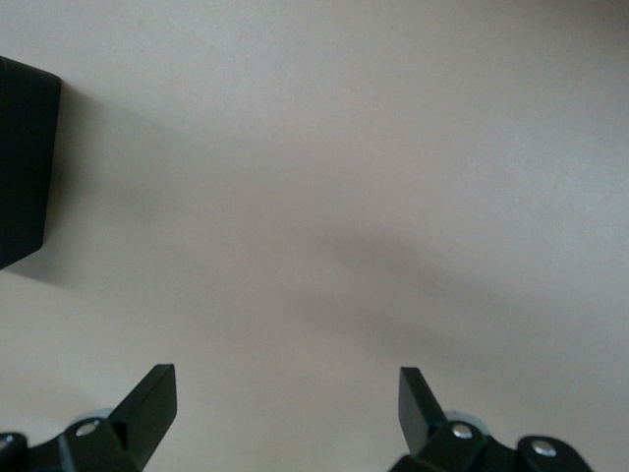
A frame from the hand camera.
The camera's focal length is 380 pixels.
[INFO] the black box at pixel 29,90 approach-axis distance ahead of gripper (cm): 25.4
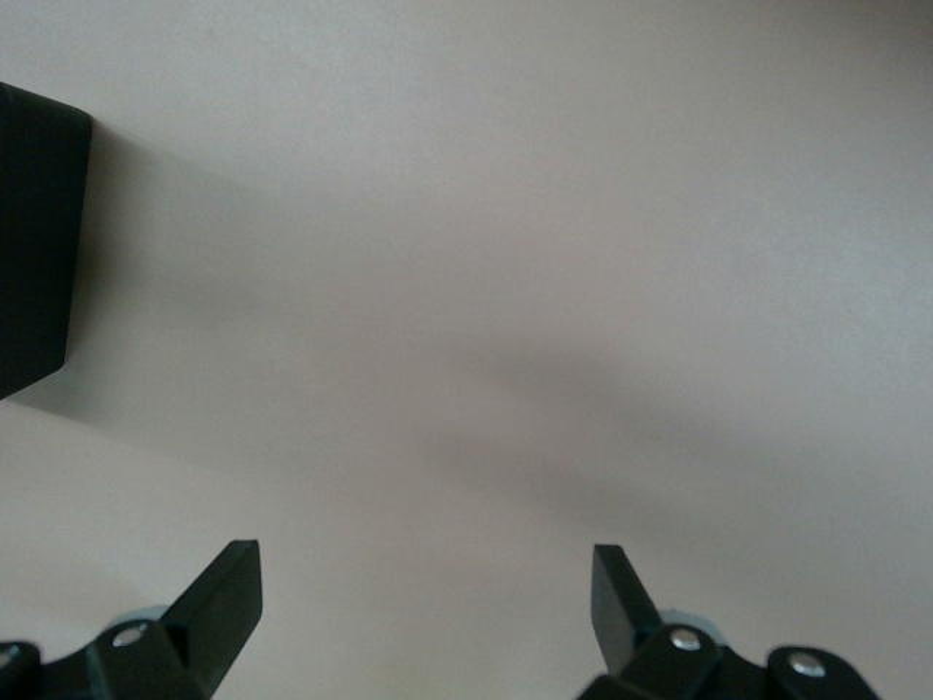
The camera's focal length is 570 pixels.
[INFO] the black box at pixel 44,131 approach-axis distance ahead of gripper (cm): 25.3
